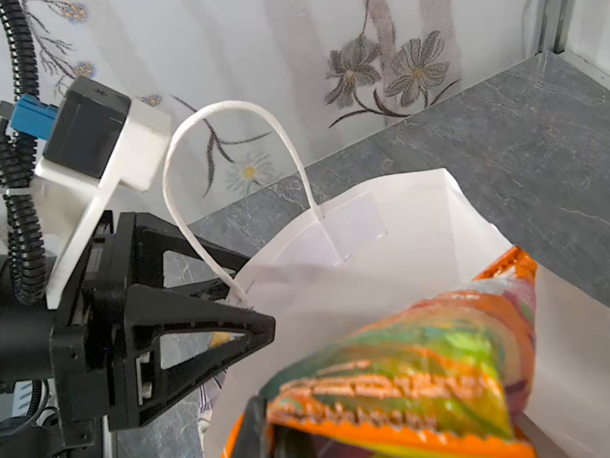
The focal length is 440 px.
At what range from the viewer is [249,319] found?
23.1 centimetres

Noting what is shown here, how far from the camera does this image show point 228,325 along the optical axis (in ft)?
0.742

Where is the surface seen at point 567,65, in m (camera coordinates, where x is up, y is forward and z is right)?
(0.216, 0.620, 0.362)

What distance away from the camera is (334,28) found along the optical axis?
1.789 feet

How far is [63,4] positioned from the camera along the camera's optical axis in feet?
1.354

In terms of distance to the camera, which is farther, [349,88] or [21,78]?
[349,88]

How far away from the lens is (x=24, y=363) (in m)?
0.204

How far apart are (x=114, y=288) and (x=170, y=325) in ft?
0.100

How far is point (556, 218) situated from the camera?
0.508 metres

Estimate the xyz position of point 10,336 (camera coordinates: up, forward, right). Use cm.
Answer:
(-4.5, 19.8, -13.5)

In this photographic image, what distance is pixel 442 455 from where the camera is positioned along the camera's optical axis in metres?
0.073

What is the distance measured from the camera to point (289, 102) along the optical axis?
1.973 ft

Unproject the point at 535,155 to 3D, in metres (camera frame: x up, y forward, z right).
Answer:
(0.088, 0.556, 0.279)

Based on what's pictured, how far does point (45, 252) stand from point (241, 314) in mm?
98

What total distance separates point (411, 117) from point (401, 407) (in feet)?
1.988

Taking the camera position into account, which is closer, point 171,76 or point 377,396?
point 377,396

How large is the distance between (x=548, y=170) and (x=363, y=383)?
546 mm

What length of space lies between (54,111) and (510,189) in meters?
0.505

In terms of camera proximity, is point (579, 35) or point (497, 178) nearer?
point (497, 178)

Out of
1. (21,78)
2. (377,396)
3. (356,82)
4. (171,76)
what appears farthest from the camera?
(356,82)

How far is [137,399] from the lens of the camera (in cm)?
21.1

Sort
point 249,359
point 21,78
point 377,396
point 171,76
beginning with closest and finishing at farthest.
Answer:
point 377,396 < point 21,78 < point 249,359 < point 171,76

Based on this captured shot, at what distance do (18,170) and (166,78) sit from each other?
376 mm
